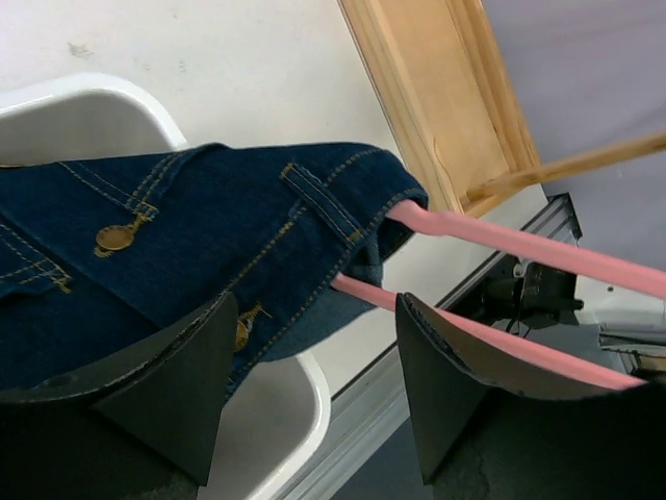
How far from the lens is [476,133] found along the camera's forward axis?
66.8 cm

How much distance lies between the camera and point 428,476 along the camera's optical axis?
102 mm

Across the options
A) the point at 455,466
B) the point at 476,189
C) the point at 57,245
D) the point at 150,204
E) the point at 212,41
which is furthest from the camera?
the point at 476,189

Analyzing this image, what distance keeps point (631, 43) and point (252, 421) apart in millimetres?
752

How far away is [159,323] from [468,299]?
20.27 inches

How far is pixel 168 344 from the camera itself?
95 mm

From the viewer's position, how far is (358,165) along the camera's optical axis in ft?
0.718

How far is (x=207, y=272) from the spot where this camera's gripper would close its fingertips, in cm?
7.8

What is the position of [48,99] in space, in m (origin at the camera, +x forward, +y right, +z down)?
(0.222, -0.155, -0.085)

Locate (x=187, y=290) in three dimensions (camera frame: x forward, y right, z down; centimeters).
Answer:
(19.6, -6.9, 1.7)

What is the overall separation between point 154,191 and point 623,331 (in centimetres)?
89.6

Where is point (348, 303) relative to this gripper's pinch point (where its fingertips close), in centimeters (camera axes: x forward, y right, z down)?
(9.3, 1.5, 1.2)

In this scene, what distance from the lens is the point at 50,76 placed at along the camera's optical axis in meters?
0.370

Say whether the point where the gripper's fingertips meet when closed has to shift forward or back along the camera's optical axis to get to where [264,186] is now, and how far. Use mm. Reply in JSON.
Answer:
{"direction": "forward", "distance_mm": 71}

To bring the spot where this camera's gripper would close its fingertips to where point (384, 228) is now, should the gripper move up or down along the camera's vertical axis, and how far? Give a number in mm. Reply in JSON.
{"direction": "up", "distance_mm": 32}

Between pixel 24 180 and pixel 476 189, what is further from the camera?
pixel 476 189

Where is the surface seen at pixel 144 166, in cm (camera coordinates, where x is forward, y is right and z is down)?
(22.4, -10.3, -4.9)

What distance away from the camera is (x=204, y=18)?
0.453m

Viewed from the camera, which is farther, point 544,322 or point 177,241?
point 544,322

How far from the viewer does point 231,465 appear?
11.41 inches

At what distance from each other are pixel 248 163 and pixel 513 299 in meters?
0.482

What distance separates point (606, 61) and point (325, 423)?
71.9 cm

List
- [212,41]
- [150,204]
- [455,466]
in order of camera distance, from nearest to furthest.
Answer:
[455,466]
[150,204]
[212,41]

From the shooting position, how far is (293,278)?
213mm

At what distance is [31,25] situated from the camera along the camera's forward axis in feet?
1.204

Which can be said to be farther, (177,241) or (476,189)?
(476,189)

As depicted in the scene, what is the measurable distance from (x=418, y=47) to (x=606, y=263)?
545 mm
